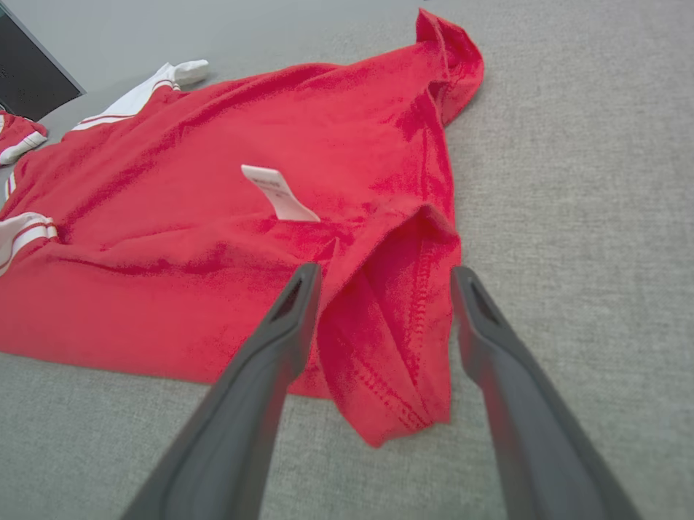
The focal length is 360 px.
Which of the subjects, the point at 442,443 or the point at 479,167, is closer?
the point at 442,443

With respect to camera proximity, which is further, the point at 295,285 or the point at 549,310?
the point at 549,310

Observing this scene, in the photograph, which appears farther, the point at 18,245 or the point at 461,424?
the point at 18,245

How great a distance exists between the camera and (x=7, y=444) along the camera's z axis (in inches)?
7.68

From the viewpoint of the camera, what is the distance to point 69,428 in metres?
0.183

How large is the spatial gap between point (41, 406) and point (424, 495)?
0.204 m

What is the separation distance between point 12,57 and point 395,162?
2.416 metres

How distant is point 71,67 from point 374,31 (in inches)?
41.64

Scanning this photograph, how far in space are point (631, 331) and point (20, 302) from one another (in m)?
0.329

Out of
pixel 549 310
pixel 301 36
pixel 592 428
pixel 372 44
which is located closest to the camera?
pixel 592 428

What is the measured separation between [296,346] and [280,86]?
233mm

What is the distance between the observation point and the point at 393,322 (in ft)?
0.456

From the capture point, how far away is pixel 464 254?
14.4 cm

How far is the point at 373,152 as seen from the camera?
192 mm

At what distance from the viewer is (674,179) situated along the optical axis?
12.5 cm

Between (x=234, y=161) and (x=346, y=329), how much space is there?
14.7 cm

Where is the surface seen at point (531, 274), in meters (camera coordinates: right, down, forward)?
(0.069, 0.005, 0.127)

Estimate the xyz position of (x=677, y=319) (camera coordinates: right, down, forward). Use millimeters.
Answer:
(106, 19, 101)

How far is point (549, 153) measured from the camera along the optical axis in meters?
0.153

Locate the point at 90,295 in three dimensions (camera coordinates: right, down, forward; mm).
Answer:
(-147, 20, 219)

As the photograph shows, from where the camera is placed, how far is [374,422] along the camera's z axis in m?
0.122

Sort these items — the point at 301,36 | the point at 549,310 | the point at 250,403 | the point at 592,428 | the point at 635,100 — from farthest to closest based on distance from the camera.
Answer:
the point at 301,36
the point at 635,100
the point at 549,310
the point at 592,428
the point at 250,403

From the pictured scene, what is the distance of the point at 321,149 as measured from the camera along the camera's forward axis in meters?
0.210
